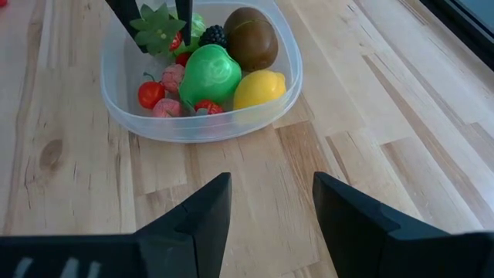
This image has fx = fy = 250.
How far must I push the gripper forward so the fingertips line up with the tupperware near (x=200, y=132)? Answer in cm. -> 9.6 cm
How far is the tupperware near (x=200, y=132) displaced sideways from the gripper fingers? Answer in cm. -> 5.2 cm left
